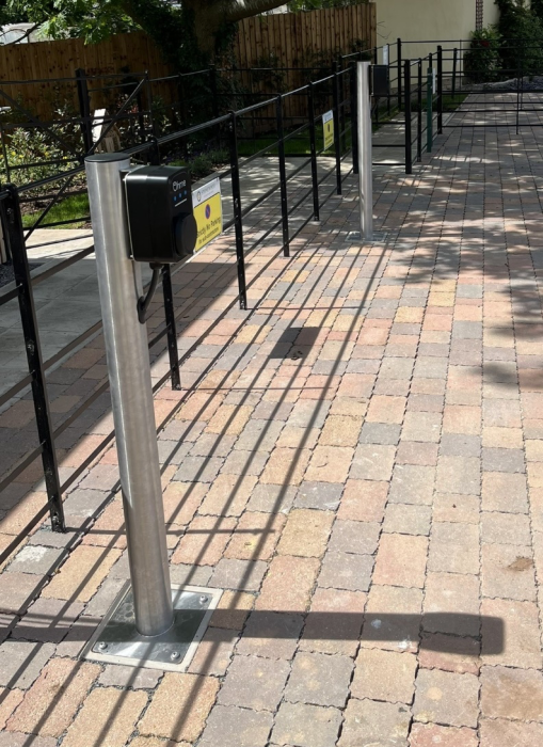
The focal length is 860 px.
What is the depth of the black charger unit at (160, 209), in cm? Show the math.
Endpoints: (160, 165), (160, 264)
Physical size ≈ 28.7 cm
Size in the image = 264 − 165 = 99 px
Depth = focal length × physical size ÷ size in the image = 860 × 28.7 ÷ 99 = 249.3 cm
